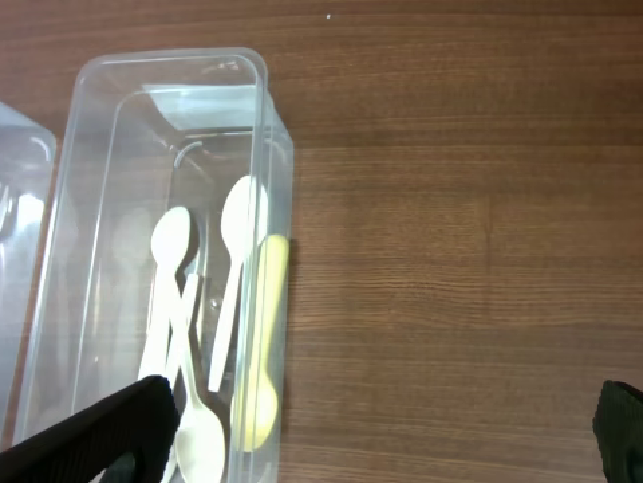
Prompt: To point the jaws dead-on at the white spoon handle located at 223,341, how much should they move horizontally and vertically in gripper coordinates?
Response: Left 0.128 m; down 0.141 m

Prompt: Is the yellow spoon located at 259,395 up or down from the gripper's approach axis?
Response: Down

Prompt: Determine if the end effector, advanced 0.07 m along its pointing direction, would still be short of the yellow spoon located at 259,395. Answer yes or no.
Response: Yes

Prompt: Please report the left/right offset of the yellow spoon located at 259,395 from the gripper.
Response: Left 0.092 m

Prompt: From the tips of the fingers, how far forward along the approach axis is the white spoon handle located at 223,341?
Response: About 0.203 m

